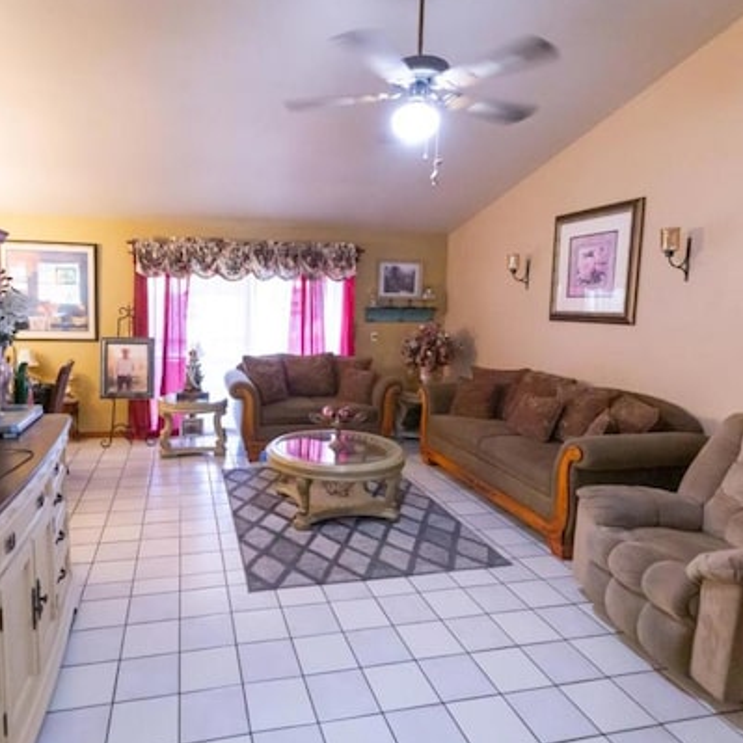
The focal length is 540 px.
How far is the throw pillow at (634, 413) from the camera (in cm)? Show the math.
Edges: (609, 413), (661, 413)
Physical span ≈ 31.4 cm
Span in pixels = 661 - 609 = 52 px
Depth = focal length · physical span / span in pixels = 540 · 31.4 / 52 = 326.1 cm
